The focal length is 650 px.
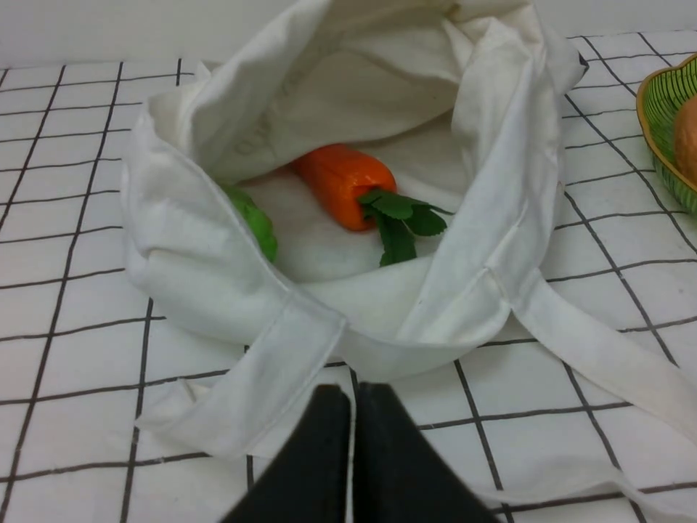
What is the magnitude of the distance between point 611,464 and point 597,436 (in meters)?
0.013

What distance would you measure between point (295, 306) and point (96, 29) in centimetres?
38.2

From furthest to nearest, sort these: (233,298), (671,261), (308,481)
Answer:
(671,261)
(233,298)
(308,481)

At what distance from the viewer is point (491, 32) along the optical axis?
0.318m

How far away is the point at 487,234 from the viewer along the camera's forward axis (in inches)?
11.49

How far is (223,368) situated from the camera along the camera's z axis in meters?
0.298

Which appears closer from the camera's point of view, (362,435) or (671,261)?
(362,435)

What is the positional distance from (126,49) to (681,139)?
404mm

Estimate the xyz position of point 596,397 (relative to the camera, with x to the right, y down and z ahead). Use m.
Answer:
(0.107, 0.059, 0.286)

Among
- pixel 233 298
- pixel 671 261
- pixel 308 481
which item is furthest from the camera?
pixel 671 261

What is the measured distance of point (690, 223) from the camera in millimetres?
373

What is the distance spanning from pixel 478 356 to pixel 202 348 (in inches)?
5.05

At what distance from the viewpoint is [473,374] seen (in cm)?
29.5

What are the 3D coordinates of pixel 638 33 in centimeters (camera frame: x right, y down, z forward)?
(24.6, -19.4, 56.7)

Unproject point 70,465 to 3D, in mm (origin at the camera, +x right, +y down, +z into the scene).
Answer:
(-113, 83, 264)

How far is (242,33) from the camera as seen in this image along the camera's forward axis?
1.712 feet

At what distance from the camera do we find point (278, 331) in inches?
8.64

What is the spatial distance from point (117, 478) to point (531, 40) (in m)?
0.271

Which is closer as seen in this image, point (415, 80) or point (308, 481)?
point (308, 481)

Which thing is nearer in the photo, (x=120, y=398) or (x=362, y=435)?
(x=362, y=435)

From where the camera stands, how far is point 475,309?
11.14 inches

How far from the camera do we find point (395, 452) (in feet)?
0.292

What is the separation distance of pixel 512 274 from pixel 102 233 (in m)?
0.228
